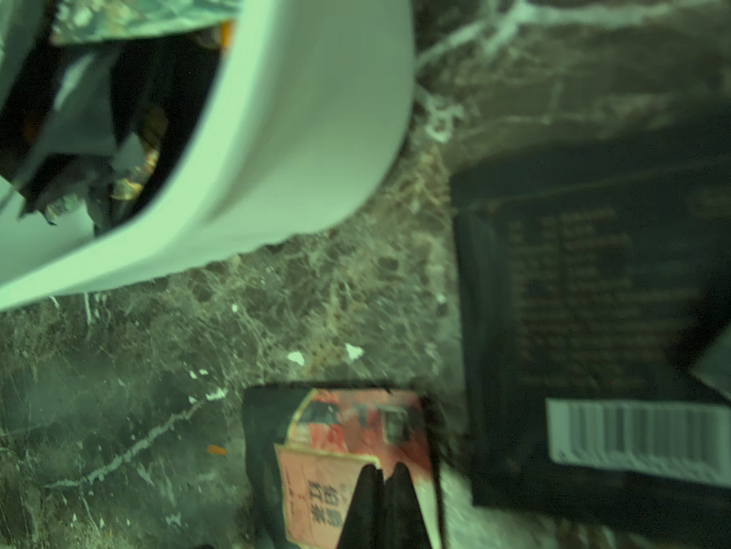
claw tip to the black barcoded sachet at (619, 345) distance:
71 millimetres
